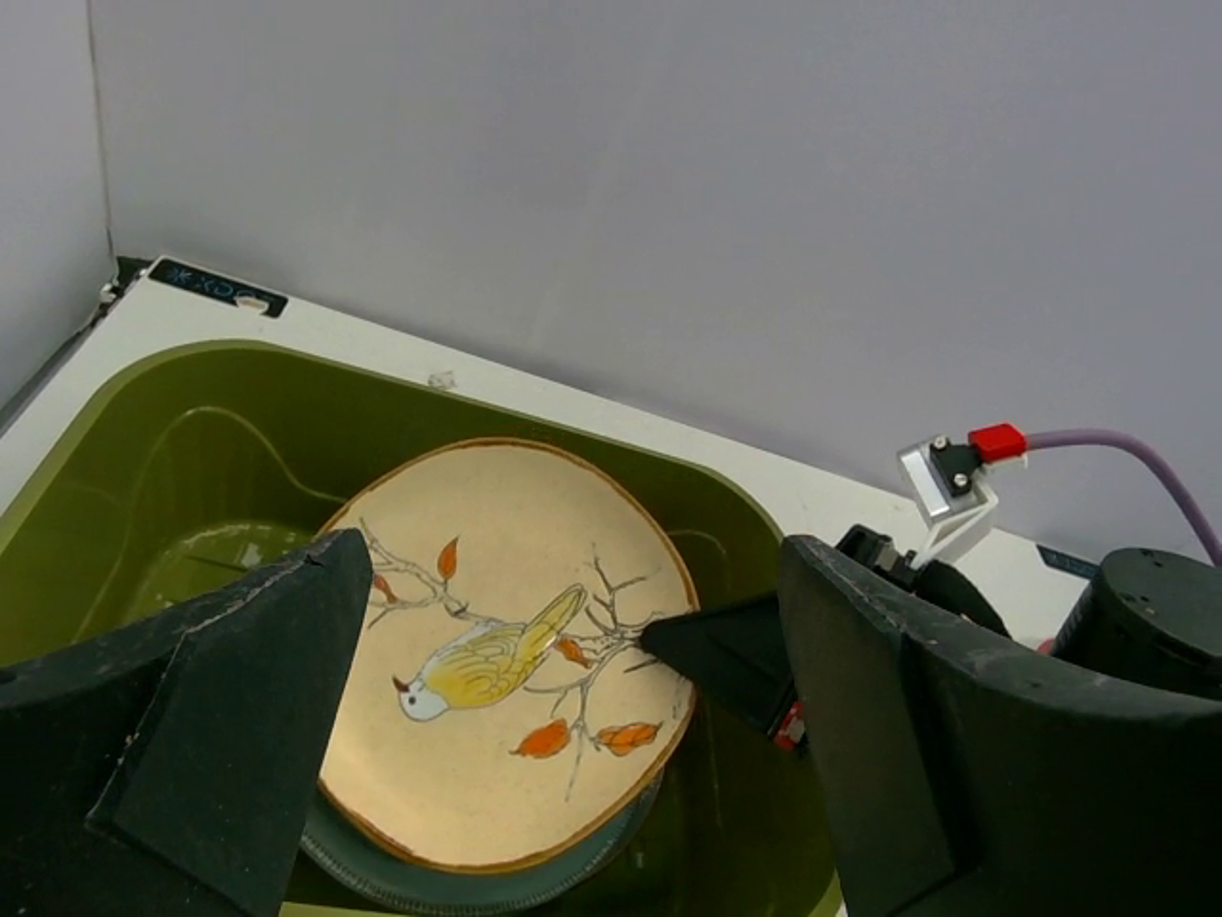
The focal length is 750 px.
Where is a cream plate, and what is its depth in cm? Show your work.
Location: (506, 717)
Edge pixels: (503, 871), (513, 443)
Span in the image = √((513 − 503)² + (871 − 443)²) = 428 px
True span ≈ 20.8 cm
Distance = focal length × true span / span in the image = 750 × 20.8 / 428 = 36.4 cm
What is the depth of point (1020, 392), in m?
0.746
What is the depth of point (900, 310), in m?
0.684
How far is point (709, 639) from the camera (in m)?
0.353
